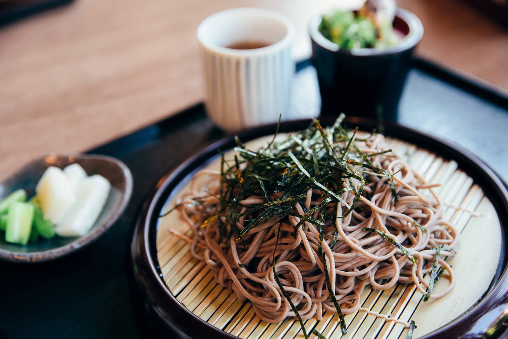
required jaw opening for the vertical striped cup near column 246, row 69	0.070 m.
the vertical striped cup near column 246, row 69 depth value	0.454 m.
the dark lacquered bowl rim near column 371, row 52 measured length	0.083 m.
width of the small black bowl near column 364, row 71	0.089 m.
